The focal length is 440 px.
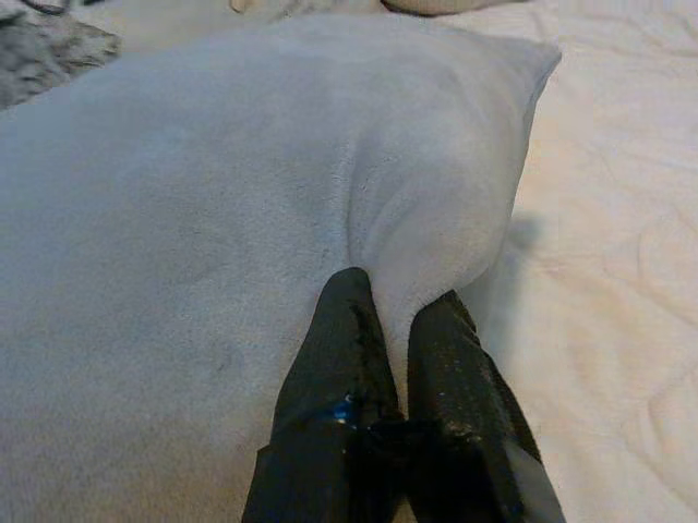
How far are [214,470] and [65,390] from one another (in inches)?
1.28

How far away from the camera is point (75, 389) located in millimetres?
82

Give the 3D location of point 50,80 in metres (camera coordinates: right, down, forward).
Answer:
(-0.208, -0.127, 0.308)

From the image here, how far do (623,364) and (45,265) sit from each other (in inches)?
11.09

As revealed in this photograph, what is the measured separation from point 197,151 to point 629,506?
0.238 m

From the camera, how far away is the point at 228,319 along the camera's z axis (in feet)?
0.313

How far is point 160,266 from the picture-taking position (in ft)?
0.335

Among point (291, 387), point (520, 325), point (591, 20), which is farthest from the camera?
point (591, 20)

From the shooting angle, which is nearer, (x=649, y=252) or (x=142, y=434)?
(x=142, y=434)

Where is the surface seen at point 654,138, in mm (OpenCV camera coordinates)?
(286, -114, 406)

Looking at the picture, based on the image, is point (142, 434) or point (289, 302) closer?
point (142, 434)

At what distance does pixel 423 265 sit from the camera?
0.079m

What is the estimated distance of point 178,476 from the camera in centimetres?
7.3

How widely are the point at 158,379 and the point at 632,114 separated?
0.519 meters

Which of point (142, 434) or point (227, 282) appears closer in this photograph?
point (142, 434)

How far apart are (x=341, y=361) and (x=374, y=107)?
0.089 metres

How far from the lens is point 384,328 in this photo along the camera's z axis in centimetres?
7.4

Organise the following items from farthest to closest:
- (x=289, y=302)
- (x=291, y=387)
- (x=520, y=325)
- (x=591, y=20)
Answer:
1. (x=591, y=20)
2. (x=520, y=325)
3. (x=289, y=302)
4. (x=291, y=387)

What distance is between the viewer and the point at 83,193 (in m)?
0.112

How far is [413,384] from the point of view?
65mm

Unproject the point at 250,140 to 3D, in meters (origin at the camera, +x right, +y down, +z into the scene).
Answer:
(-0.028, -0.035, 0.126)

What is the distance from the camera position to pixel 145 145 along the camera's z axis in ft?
0.405

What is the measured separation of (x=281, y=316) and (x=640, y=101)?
0.518 m
